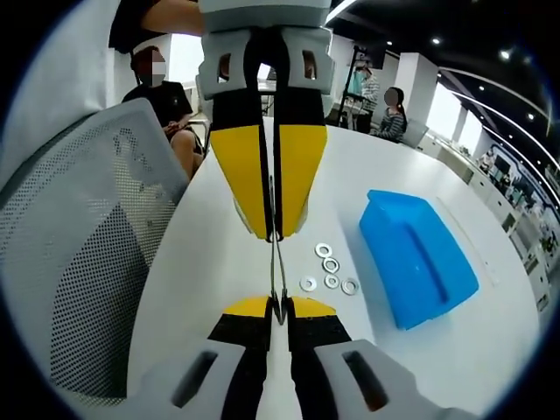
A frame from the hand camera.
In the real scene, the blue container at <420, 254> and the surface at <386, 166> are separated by 30.9 centimetres, point to point.
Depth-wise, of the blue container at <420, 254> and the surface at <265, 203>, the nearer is the surface at <265, 203>.
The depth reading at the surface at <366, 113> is 188.6 centimetres.
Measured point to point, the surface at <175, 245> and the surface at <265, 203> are 15.4 centimetres apart.
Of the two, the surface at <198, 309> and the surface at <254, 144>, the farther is the surface at <198, 309>.
